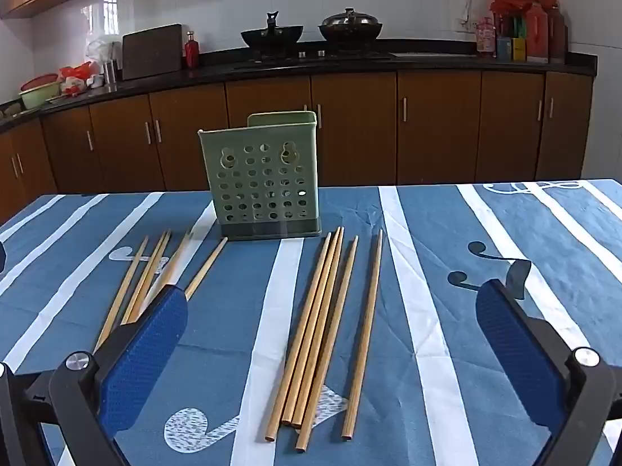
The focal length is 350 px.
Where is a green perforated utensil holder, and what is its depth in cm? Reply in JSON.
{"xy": [263, 167], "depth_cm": 38.9}
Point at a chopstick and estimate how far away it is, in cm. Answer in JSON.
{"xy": [375, 268], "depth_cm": 35.7}
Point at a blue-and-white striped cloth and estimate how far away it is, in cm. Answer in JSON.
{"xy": [444, 444], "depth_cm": 17.4}
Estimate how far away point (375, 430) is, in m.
0.191
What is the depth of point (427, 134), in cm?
157.4
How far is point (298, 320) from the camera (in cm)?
29.5
